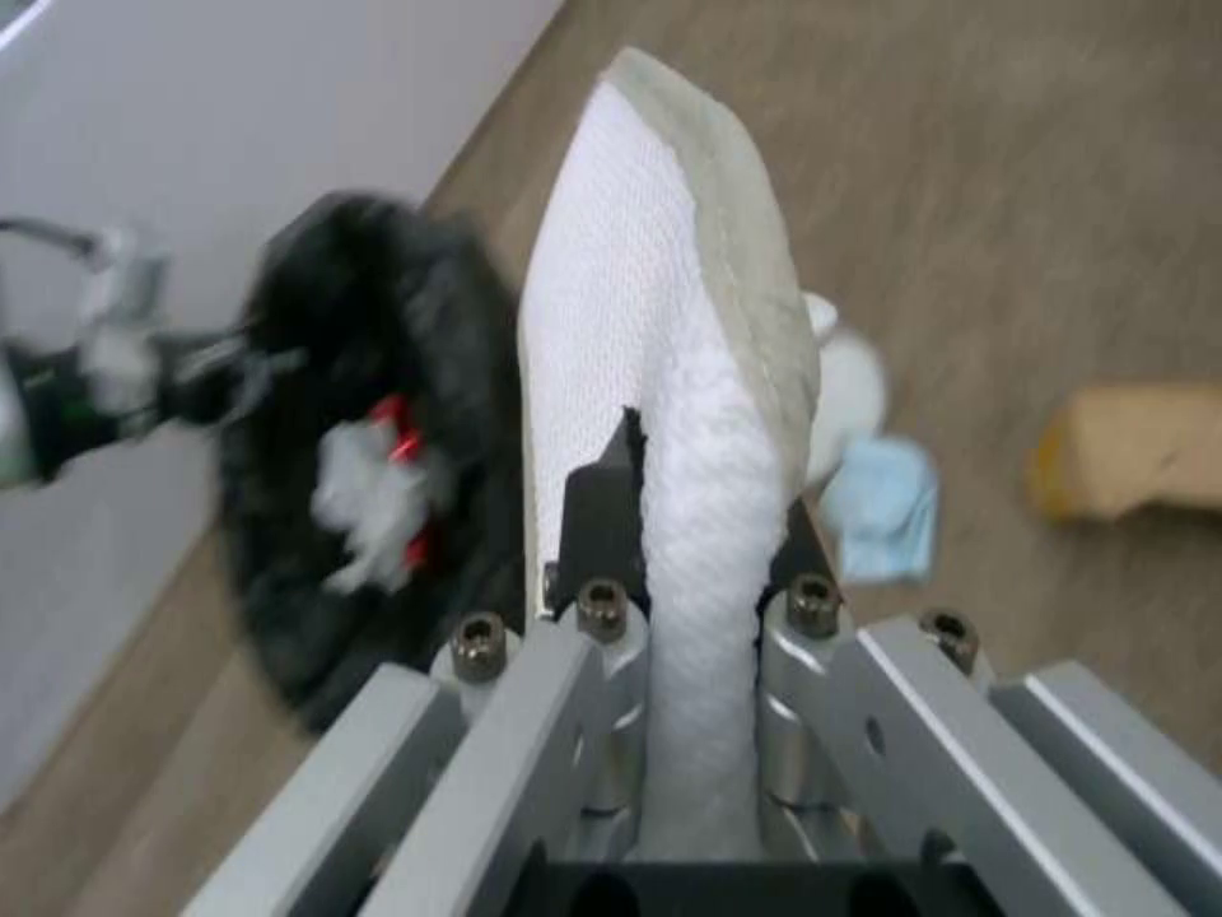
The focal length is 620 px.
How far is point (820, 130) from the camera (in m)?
0.84
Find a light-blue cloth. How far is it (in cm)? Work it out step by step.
Position in the image: (880, 501)
Edge pixels: (819, 510), (936, 510)
Size in pixels = 936 − 819 = 117 px
True size ≈ 10.6 cm
Distance from the camera = focal length × true size ÷ size in pixels = 620 × 10.6 ÷ 117 = 56.2 cm
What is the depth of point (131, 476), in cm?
74.4
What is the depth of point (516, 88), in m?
1.06
